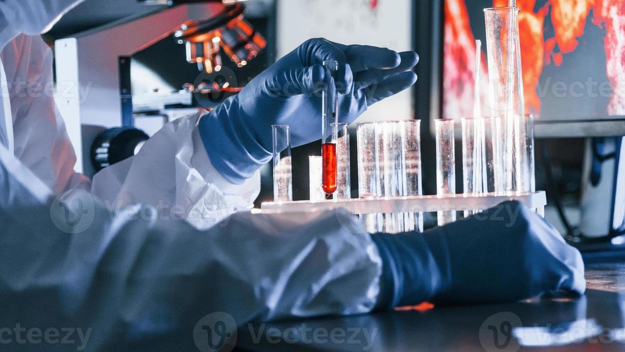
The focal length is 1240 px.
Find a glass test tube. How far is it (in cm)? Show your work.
Location: (503, 85)
Opposite edges: (499, 8), (508, 190)
Span in pixels = sqrt((508 - 499)**2 + (190 - 8)**2) = 182 px
Physical span ~ 14.9 cm
Distance = focal length * physical span / span in pixels = 1240 * 14.9 / 182 = 101.5 cm
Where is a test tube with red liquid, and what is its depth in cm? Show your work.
Location: (329, 131)
Opposite edges: (329, 61), (329, 198)
Span in pixels = 198 - 61 = 137 px
Physical span ~ 11.0 cm
Distance = focal length * physical span / span in pixels = 1240 * 11.0 / 137 = 99.6 cm
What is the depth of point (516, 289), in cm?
81.7
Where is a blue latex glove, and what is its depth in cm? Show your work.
Location: (299, 100)
Opposite edges: (205, 146), (413, 51)
Span in pixels = sqrt((413 - 205)**2 + (146 - 51)**2) = 229 px
Physical span ~ 19.6 cm
Distance = focal length * physical span / span in pixels = 1240 * 19.6 / 229 = 106.1 cm
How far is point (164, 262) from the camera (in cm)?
79.2
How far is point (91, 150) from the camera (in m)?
1.311
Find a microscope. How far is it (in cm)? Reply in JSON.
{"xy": [114, 44], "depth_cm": 135.6}
